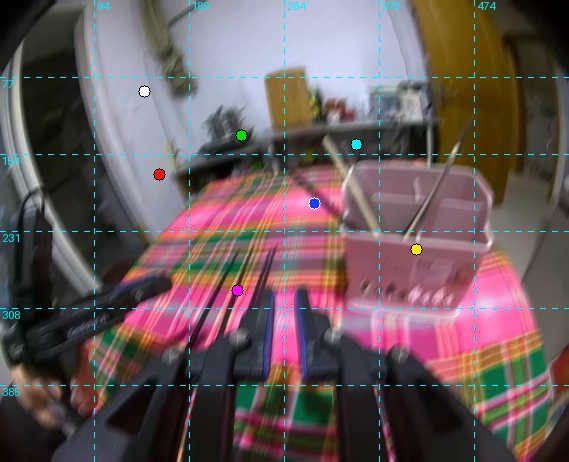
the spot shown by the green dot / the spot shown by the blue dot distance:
1.056 metres
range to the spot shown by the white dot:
1.012 metres
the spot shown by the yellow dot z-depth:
0.157 metres
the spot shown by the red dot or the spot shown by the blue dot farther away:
the spot shown by the red dot
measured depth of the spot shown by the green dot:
1.262 metres
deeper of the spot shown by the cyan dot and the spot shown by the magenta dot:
the spot shown by the cyan dot
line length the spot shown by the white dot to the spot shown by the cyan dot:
1.569 metres
